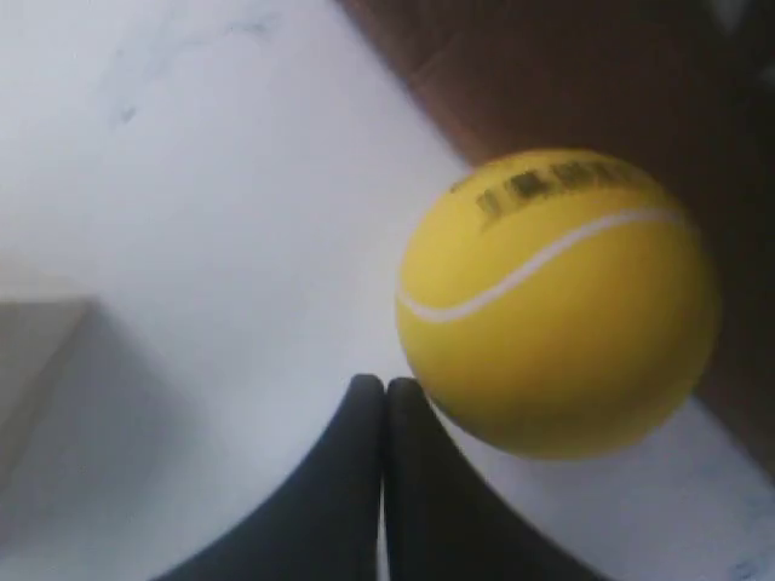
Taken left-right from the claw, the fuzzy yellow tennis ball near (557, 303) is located 2.7 centimetres to the right.
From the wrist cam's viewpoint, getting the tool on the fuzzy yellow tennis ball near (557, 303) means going up.
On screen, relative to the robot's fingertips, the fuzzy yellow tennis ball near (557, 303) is higher.
